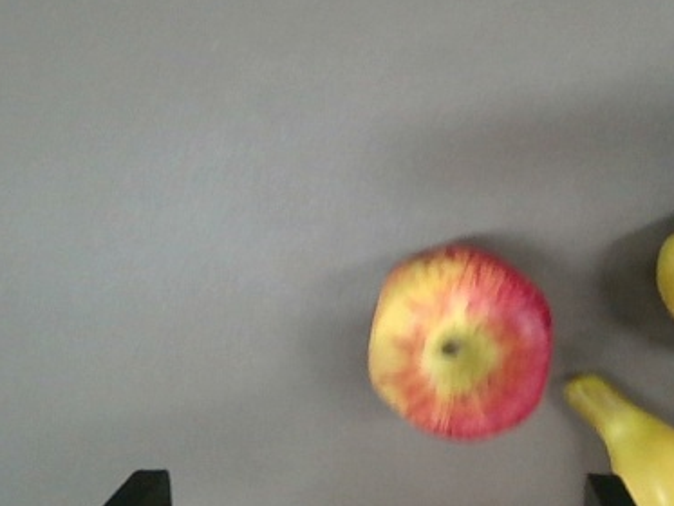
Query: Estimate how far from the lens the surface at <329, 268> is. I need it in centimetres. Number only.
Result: 31
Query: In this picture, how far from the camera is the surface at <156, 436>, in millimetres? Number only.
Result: 334
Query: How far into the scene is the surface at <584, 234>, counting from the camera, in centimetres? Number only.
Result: 29
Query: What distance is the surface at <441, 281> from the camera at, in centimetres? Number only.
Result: 24
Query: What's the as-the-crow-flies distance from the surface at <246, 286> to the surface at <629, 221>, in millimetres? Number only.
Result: 169
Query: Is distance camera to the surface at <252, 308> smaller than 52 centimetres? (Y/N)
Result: Y
